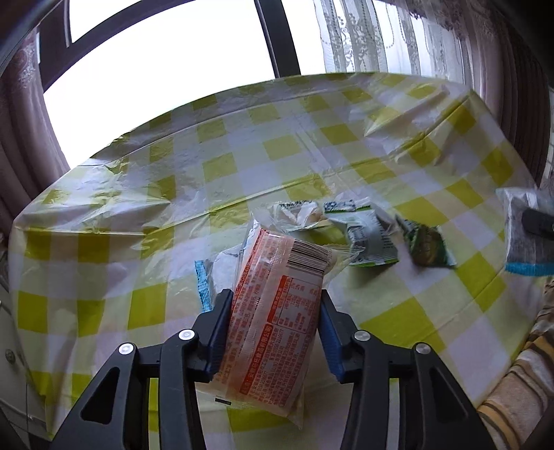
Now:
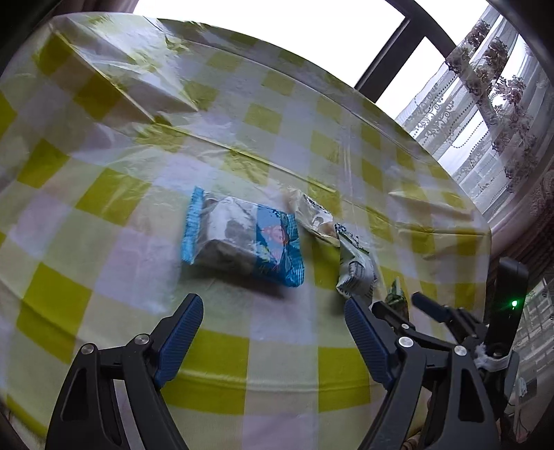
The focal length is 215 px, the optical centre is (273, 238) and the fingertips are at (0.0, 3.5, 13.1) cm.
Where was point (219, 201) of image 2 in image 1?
[213, 262]
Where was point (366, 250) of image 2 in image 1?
[366, 206]
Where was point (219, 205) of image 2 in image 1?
[215, 265]
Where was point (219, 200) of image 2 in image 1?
[213, 260]
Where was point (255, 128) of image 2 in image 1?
[218, 180]
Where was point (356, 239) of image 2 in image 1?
[351, 203]
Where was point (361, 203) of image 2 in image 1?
[343, 165]
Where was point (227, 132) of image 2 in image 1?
[199, 201]
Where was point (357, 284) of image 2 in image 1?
[366, 245]
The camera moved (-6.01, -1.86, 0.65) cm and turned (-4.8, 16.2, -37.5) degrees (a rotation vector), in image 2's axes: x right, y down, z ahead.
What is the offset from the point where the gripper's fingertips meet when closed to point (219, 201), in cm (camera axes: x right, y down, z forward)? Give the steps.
Same point in image 1: (213, 262)
Lens distortion: small
Without the rotation = (213, 262) rotated by (4.8, -16.2, 37.5) degrees = (147, 179)
Disparity in x = 147 - 219 = -72 px
Pixels from centre = 147 - 273 = -126 px
Depth = (focal length * move right - pixels from centre * move ahead) / disparity = (215 * (-6.01) - (-126) * 0.65) / (-72) = (-1292.15 - (-81.9)) / (-72) = -1210.25 / (-72) = 16.8 cm
Right of the camera ~ -4.4 cm
Down from the camera ~ -3.0 cm
From the fingertips = (right, down, depth) - fingertips = (-4.4, -3.0, 16.8) - (0.0, 3.5, 13.1) = (-4.4, -6.5, 3.7) cm
Would the fingertips close on that exact spot? no
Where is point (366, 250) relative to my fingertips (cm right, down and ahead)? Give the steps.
Same point in image 1: (366, 206)
Lens distortion: small
Without the rotation = (366, 206) rotated by (4.8, -16.2, 37.5) degrees = (310, 232)
Disparity in x = 310 - 366 = -56 px
Pixels from centre = 310 - 273 = 37 px
Depth = (focal length * move right - pixels from centre * move ahead) / disparity = (215 * (-6.01) - 37 * 0.65) / (-56) = (-1292.15 - 24.05) / (-56) = -1316.2 / (-56) = 23.5 cm
Right of the camera ~ 10.8 cm
Down from the camera ~ 1.4 cm
From the fingertips = (right, down, depth) - fingertips = (10.8, 1.4, 23.5) - (0.0, 3.5, 13.1) = (10.8, -2.1, 10.4) cm
Would the fingertips close on that exact spot? no
